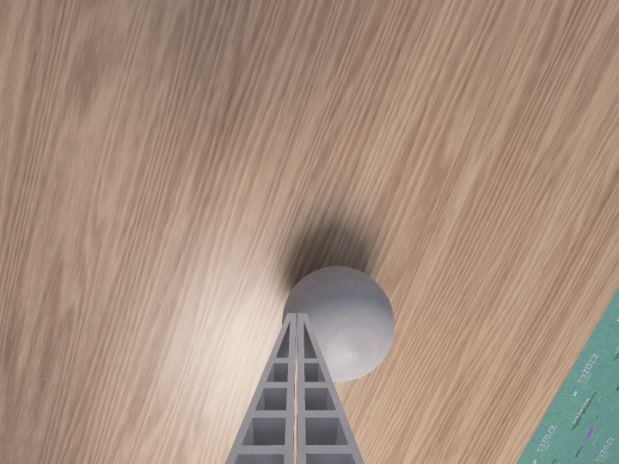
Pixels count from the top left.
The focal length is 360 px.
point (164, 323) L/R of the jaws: Left
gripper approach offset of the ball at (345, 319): 5 centimetres
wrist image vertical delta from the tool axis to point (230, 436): Down by 16 centimetres
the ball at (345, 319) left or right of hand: Right
